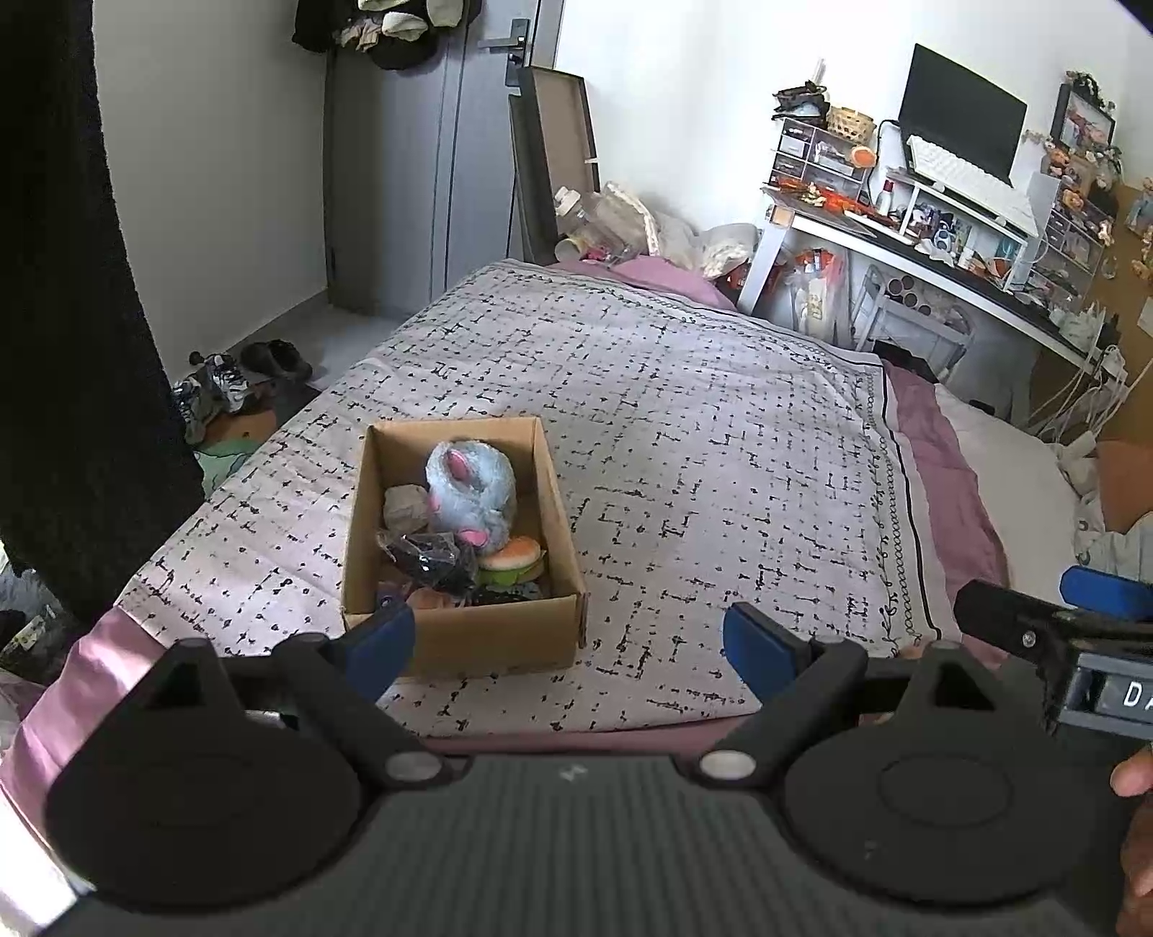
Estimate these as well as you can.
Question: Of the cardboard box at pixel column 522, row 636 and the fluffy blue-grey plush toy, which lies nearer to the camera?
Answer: Going with the cardboard box.

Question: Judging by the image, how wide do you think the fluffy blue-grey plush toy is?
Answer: 7 cm

